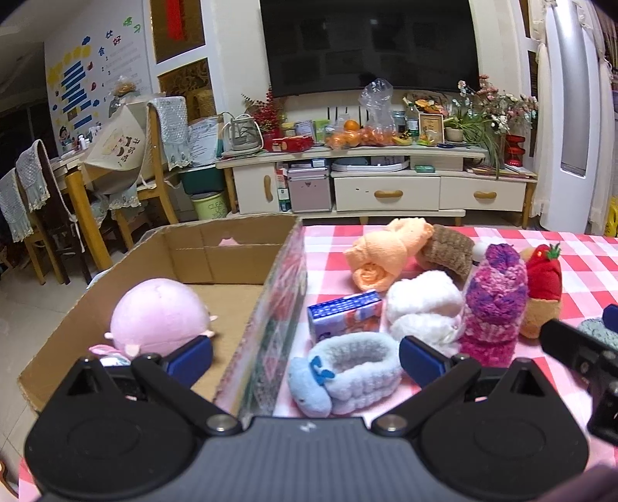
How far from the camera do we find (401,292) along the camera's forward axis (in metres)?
0.27

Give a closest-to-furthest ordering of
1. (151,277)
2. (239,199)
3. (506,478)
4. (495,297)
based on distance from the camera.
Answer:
(506,478), (495,297), (151,277), (239,199)

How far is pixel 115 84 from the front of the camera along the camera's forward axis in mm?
1195

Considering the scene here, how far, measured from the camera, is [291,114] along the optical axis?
142.1 centimetres

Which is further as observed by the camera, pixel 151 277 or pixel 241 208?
pixel 241 208

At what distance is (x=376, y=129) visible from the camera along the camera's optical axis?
1.15 meters

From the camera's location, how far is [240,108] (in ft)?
4.70

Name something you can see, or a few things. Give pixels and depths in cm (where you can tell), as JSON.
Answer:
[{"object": "rolled orange towel", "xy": [386, 251], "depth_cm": 29.9}, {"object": "open brown cardboard box", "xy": [240, 247], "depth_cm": 35.1}, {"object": "pale blue fluffy ring-shaped band", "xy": [347, 370]}, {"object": "small blue carton", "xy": [343, 315], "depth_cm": 24.6}, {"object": "round pink plush toy", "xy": [158, 315], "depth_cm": 22.3}]

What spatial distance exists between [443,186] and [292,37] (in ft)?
3.58

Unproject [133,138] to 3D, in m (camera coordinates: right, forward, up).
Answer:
(-0.855, 1.110, 0.640)

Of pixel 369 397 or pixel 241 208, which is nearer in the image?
pixel 369 397

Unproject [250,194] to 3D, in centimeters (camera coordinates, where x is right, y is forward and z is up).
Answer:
(-30.2, 143.2, 38.8)

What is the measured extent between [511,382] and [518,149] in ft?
5.62

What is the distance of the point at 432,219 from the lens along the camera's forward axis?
1364 millimetres

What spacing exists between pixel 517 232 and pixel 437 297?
0.33 m

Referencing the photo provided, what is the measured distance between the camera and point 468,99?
1.12 metres

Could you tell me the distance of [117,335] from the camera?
21.6 centimetres

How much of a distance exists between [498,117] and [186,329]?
1.57 metres
